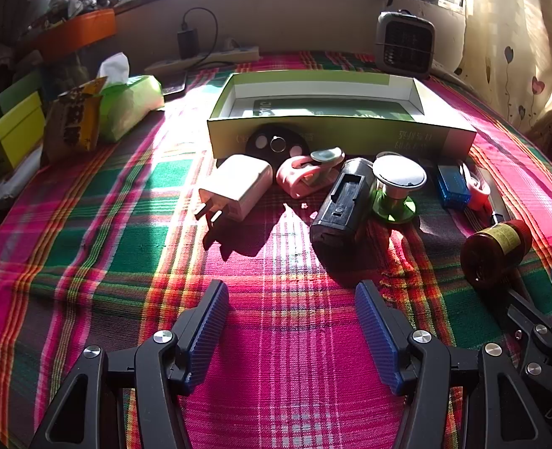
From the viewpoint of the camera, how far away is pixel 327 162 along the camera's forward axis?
6.53 inches

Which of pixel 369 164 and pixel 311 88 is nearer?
pixel 369 164

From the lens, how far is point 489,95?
0.426 meters

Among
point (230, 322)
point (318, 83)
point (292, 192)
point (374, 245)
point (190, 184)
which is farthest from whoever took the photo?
point (318, 83)

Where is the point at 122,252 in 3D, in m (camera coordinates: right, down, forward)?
(-0.100, 0.018, 0.146)

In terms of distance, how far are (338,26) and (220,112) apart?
1.630 ft

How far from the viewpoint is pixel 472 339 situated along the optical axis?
9.5cm

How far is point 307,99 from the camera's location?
11.17 inches

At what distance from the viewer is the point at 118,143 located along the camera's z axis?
24.8 cm

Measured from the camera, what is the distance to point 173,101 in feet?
1.035

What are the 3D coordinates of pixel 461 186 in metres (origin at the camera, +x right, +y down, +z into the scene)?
(0.136, -0.028, 0.154)

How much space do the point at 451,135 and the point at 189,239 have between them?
0.738ft

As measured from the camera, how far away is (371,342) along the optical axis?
89mm

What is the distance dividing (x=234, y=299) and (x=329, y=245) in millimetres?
60

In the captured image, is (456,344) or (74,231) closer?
(456,344)

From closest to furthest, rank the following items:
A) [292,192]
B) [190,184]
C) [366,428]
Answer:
[366,428]
[292,192]
[190,184]

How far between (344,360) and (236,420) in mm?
53

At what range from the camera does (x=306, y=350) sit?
0.104 m

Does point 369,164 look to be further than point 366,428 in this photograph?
Yes

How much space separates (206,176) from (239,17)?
1.714 ft

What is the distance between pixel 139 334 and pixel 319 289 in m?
0.095

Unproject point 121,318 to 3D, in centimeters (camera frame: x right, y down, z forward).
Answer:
(-8.4, 5.0, 11.5)

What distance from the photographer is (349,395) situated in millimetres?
89
